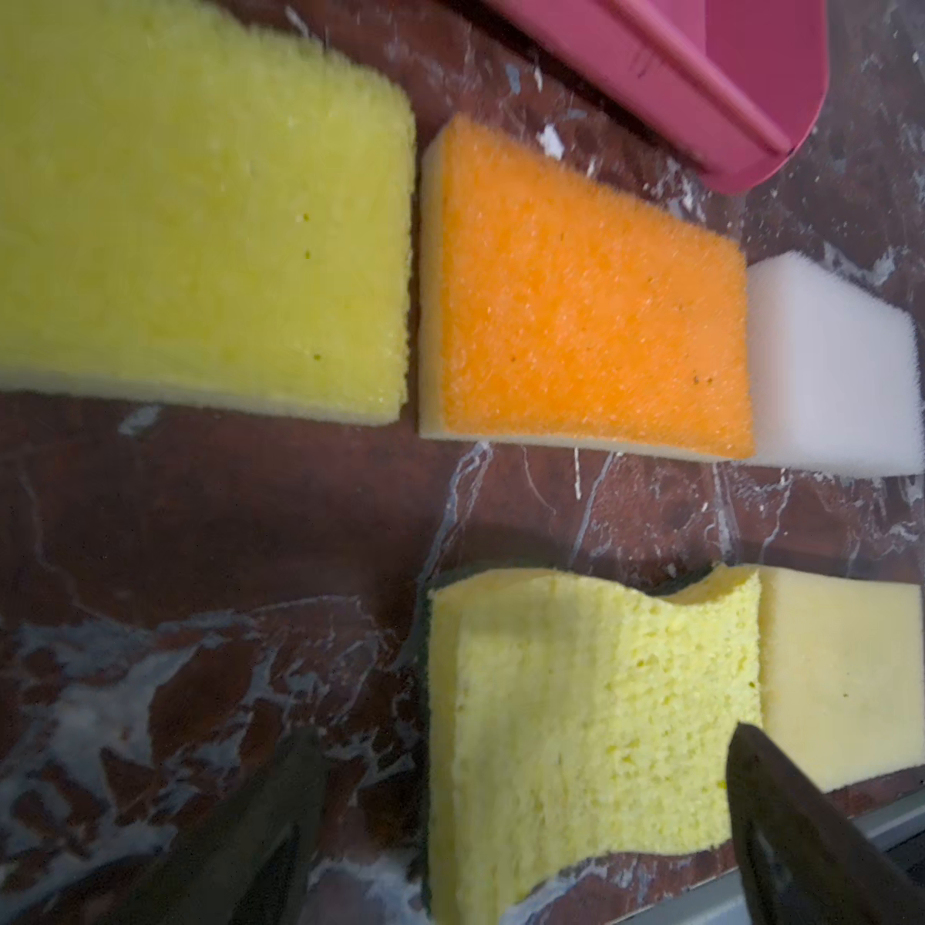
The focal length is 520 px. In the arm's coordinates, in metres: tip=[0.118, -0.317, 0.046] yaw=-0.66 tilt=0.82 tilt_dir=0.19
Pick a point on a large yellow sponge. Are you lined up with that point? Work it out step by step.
Large yellow sponge: at (104, 201)
Going straight down, the gripper lands at: (477, 727)
Gap right in the picture ≈ -0.067 m
Gap up in the picture ≈ 0.088 m
Picture right, in the arm's axes = (cos(yaw), sin(yaw)) = (cos(-0.66), sin(-0.66)) = (0.790, -0.613)
Picture up, in the arm's axes = (-sin(yaw), cos(yaw)) = (0.613, 0.790)
Move = gap right × picture right + gap up × picture up = -0.067 × (0.790, -0.613) + 0.088 × (0.613, 0.790) = (0.001, 0.111) m
Target = tip + move = (0.118, -0.317) + (0.001, 0.111) = (0.119, -0.206) m
Length of the move = √(0.001² + 0.111²) = 0.111 m
Lined up (within 0.02 m)? 0.111 ≥ 0.02, so no
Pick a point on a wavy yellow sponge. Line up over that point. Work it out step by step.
Wavy yellow sponge: at (583, 665)
Going straight down, the gripper lands at: (477, 727)
Gap right in the picture ≈ 0.028 m
Gap up in the picture ≈ 0.008 m
Picture right, in the arm's axes = (cos(yaw), sin(yaw)) = (cos(-0.66), sin(-0.66)) = (0.790, -0.613)
Picture up, in the arm's axes = (-sin(yaw), cos(yaw)) = (0.613, 0.790)
Move = gap right × picture right + gap up × picture up = 0.028 × (0.790, -0.613) + 0.008 × (0.613, 0.790) = (0.027, -0.011) m
Target = tip + move = (0.118, -0.317) + (0.027, -0.011) = (0.145, -0.328) m
Length of the move = √(0.027² + (-0.011)²) = 0.029 m
Lined up before the move (within 0.02 m)? 0.029 ≥ 0.02, so no
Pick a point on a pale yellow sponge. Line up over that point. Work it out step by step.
Pale yellow sponge: at (840, 673)
Going straight down, the gripper lands at: (477, 727)
Gap right in the picture ≈ 0.153 m
Gap up in the picture ≈ -0.013 m (measured in the arm's xy plane; from this camera angle, the point appears above the landing spot)
Picture right, in the arm's axes = (cos(yaw), sin(yaw)) = (cos(-0.66), sin(-0.66)) = (0.790, -0.613)
Picture up, in the arm's axes = (-sin(yaw), cos(yaw)) = (0.613, 0.790)
Move = gap right × picture right + gap up × picture up = 0.153 × (0.790, -0.613) + (-0.013) × (0.613, 0.790) = (0.113, -0.104) m
Target = tip + move = (0.118, -0.317) + (0.113, -0.104) = (0.231, -0.421) m
Length of the move = √(0.113² + (-0.104)²) = 0.154 m
Lined up before the move (within 0.02 m)? 0.154 ≥ 0.02, so no
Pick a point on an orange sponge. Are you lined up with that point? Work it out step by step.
Orange sponge: at (583, 295)
Going straight down, the gripper lands at: (477, 727)
Gap right in the picture ≈ 0.033 m
Gap up in the picture ≈ 0.096 m
Picture right, in the arm's axes = (cos(yaw), sin(yaw)) = (cos(-0.66), sin(-0.66)) = (0.790, -0.613)
Picture up, in the arm's axes = (-sin(yaw), cos(yaw)) = (0.613, 0.790)
Move = gap right × picture right + gap up × picture up = 0.033 × (0.790, -0.613) + 0.096 × (0.613, 0.790) = (0.085, 0.056) m
Target = tip + move = (0.118, -0.317) + (0.085, 0.056) = (0.203, -0.261) m
Length of the move = √(0.085² + 0.056²) = 0.102 m
Lined up (within 0.02 m)? 0.102 ≥ 0.02, so no
